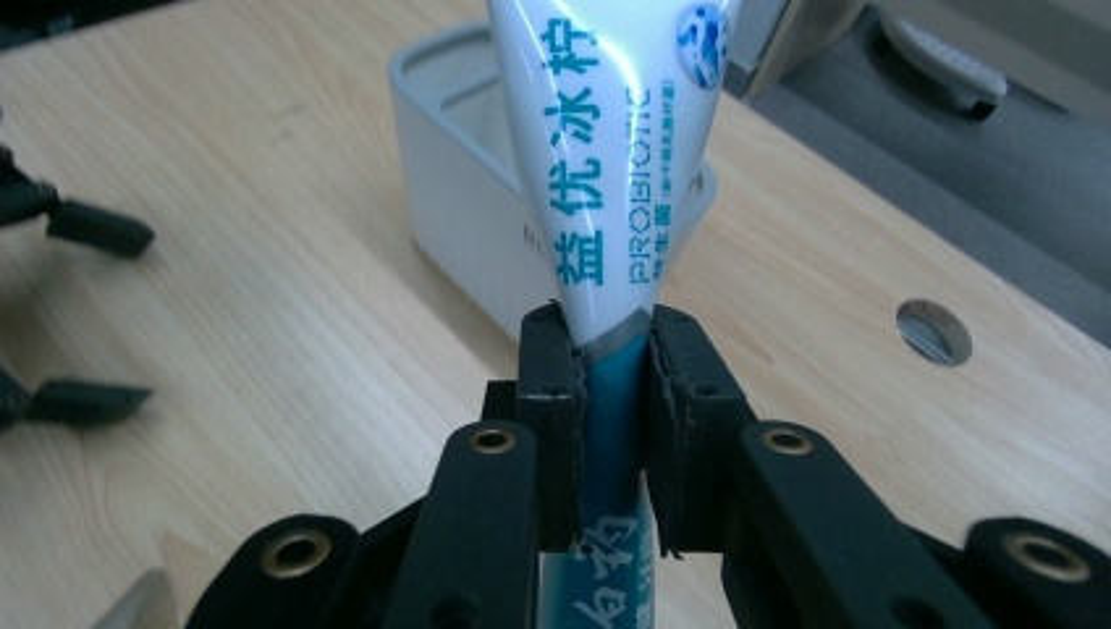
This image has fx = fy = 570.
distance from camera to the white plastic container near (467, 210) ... 260 mm
